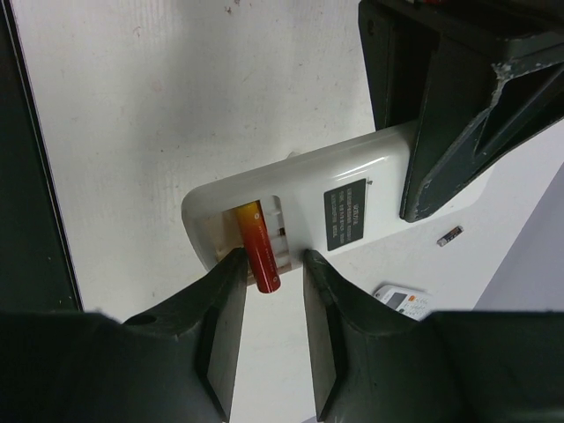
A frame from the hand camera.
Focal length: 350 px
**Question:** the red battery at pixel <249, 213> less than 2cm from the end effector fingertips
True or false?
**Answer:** False.

